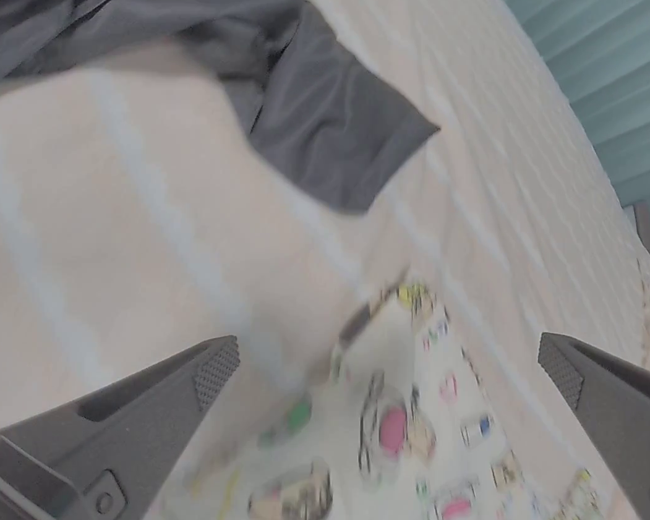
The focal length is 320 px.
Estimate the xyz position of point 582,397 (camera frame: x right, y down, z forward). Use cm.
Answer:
(6.6, 4.1, 6.8)

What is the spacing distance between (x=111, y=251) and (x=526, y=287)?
38.9 cm

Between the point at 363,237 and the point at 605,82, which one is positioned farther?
the point at 605,82

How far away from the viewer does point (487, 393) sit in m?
0.268

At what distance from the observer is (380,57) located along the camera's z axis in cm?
28.1

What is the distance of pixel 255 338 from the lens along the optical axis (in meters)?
0.188

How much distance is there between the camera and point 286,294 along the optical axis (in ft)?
0.660

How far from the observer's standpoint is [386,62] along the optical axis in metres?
0.284

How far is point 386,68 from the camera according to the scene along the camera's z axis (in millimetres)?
282

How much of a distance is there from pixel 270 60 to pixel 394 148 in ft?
0.375

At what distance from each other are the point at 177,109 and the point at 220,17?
0.208 ft

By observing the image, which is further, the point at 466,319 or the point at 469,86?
the point at 469,86

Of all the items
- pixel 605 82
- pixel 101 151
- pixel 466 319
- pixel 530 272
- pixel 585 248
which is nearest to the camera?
pixel 101 151

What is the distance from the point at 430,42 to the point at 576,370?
42.4 centimetres

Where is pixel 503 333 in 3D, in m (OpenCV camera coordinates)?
(0.175, 0.082, 0.296)

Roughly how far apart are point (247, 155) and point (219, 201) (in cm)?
3.8

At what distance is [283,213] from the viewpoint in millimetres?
209

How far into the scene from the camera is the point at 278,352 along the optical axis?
0.192 metres

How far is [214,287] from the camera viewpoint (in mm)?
182

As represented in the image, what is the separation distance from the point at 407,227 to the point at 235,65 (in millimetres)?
178

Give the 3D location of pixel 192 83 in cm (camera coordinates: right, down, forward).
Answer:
(-9.4, -11.3, 19.0)

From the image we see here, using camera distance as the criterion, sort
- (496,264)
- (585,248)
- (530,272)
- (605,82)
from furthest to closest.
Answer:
(605,82)
(585,248)
(530,272)
(496,264)

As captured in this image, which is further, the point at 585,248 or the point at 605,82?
the point at 605,82
